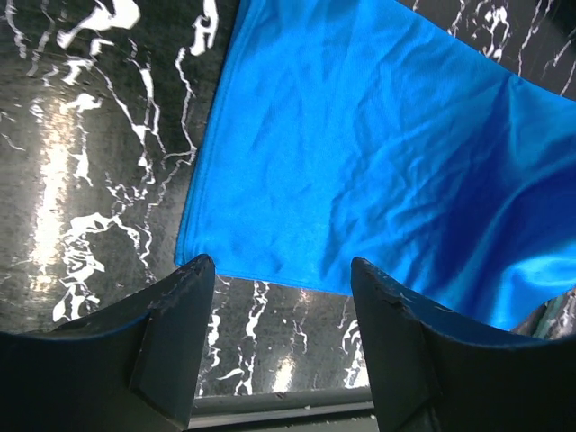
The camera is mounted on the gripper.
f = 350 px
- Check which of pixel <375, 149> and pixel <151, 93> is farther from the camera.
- pixel <375, 149>
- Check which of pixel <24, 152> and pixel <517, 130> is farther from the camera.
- pixel <517, 130>
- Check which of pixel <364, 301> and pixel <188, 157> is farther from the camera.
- pixel <188, 157>
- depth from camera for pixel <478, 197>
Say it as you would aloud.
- thirty-five centimetres
